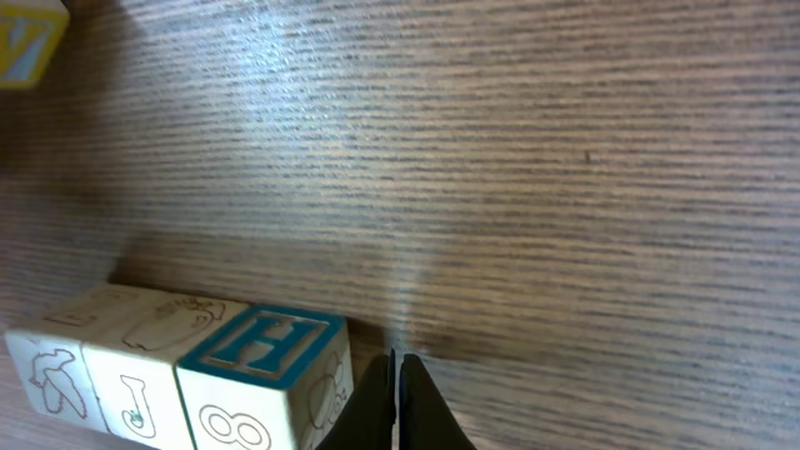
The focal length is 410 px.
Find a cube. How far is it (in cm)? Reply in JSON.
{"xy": [265, 376], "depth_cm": 8.7}
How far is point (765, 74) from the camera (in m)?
0.065
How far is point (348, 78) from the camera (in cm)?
8.7
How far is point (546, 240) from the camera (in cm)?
8.5
